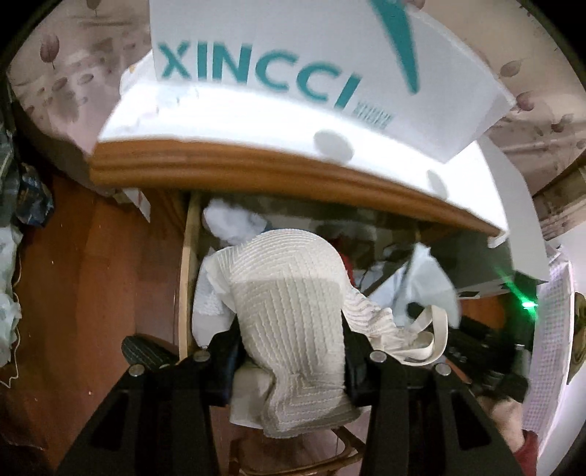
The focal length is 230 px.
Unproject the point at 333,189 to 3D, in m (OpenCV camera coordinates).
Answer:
(0.030, -0.042, 0.144)

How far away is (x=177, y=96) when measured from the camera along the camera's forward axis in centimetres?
11.9

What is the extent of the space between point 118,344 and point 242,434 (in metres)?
0.417

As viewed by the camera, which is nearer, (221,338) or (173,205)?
(221,338)

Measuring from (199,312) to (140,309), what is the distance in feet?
1.312

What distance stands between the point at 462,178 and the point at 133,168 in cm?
28.4

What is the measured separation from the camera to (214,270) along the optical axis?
0.440 feet

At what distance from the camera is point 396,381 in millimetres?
63

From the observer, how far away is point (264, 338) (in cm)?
9.3

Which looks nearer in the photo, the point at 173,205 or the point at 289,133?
the point at 289,133

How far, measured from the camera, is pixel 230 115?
0.404 ft

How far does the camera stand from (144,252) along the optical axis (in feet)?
1.730

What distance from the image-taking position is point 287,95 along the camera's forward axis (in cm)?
13.0

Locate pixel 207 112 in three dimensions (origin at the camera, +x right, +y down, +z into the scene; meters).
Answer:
(-0.054, -0.092, 0.120)

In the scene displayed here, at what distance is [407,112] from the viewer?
0.416ft

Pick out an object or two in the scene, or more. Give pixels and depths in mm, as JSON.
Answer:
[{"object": "white shoe box", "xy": [293, 65], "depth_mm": 106}, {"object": "cream ribbed underwear", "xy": [289, 285], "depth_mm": 104}]

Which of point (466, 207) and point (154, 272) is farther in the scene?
point (154, 272)

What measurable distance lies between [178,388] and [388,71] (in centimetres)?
19.4
